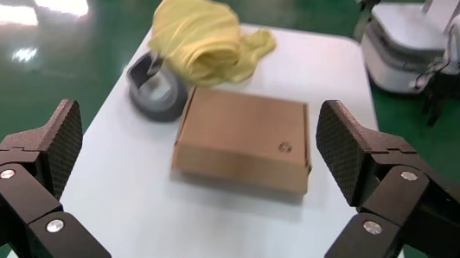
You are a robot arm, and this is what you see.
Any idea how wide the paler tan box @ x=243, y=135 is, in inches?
9.2 inches

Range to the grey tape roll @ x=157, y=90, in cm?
80.9 centimeters from the camera.

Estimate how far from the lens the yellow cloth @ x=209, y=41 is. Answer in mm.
I'd say 920 millimeters.

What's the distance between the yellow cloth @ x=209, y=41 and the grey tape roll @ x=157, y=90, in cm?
20.3 centimeters

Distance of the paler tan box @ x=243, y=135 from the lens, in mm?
Depth: 690 millimeters.

